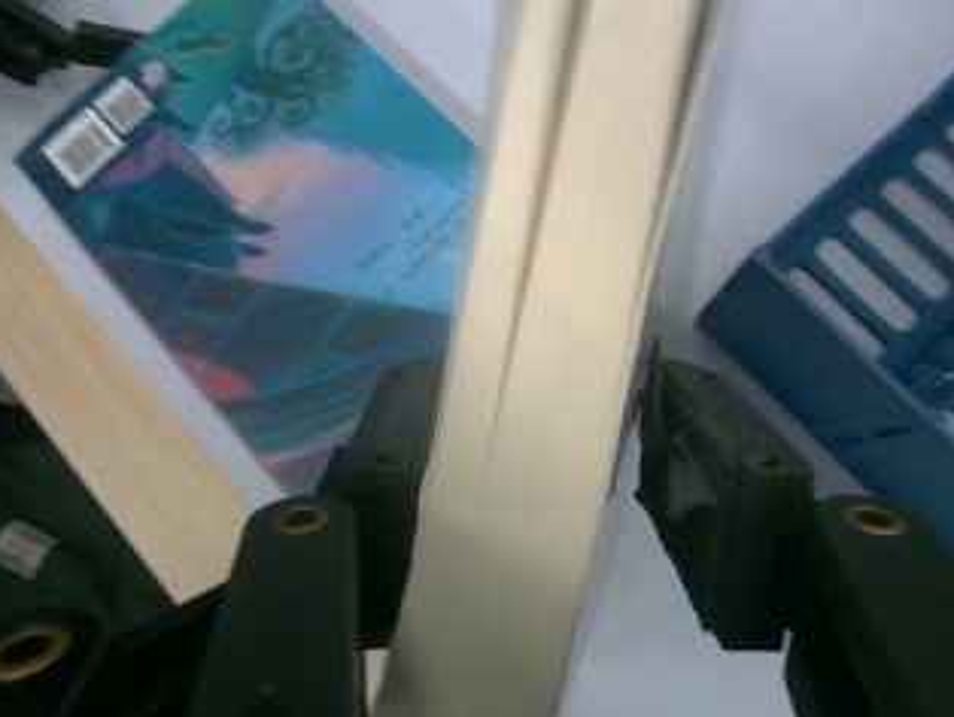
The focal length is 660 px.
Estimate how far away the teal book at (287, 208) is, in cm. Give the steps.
Real span ~ 16.8 cm
Edges: (153, 329), (417, 92)
Apparent span = sqrt((417 - 153)**2 + (329 - 92)**2) = 355 px
Depth = focal length * real span / apparent span = 660 * 16.8 / 355 = 31.2 cm
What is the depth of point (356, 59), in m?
0.321
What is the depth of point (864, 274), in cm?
32.6
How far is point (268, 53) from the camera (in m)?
0.326
